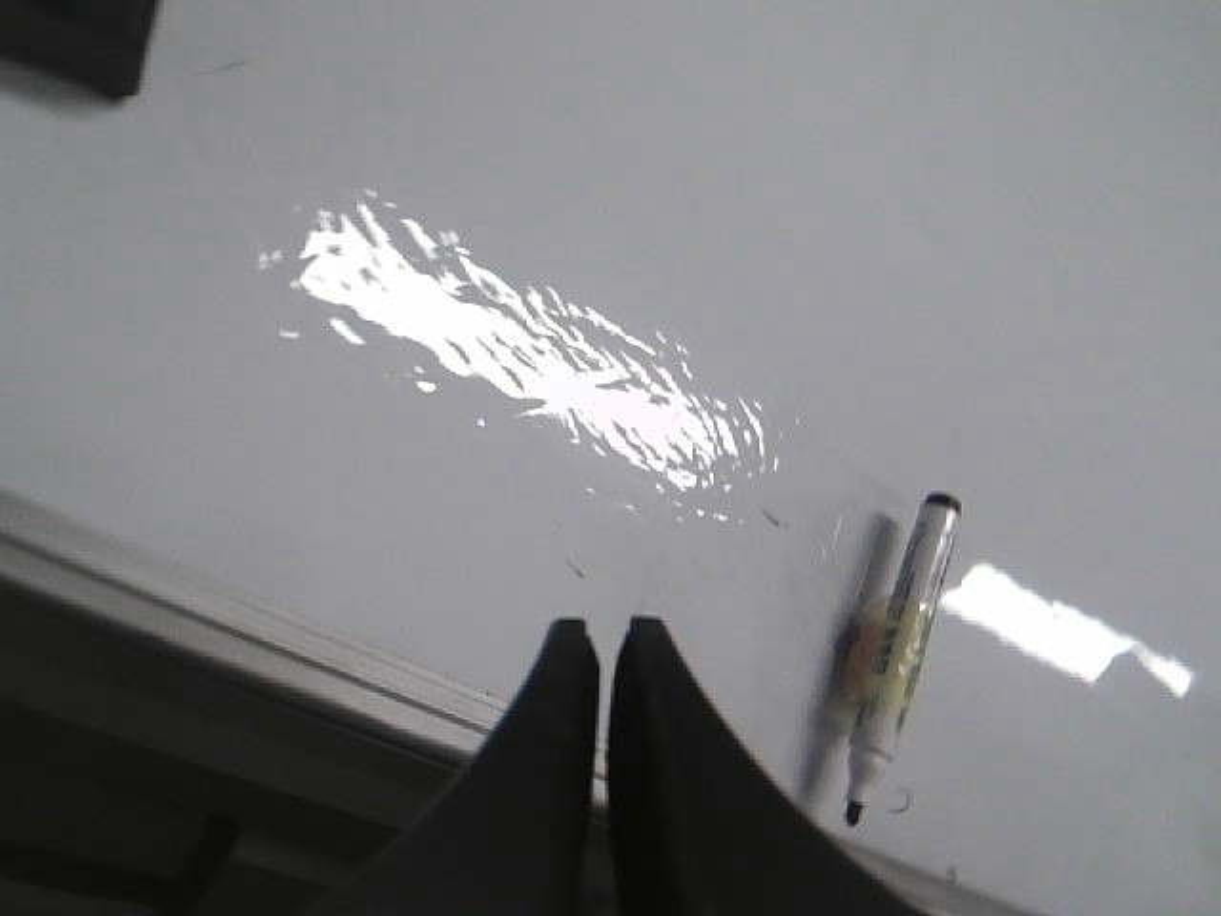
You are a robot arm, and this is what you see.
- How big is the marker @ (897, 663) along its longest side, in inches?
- 5.3 in.
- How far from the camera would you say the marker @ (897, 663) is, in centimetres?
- The camera is 34.6 cm from the marker @ (897, 663).
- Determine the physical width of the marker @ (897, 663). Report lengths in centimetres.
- Approximately 1.8 cm.
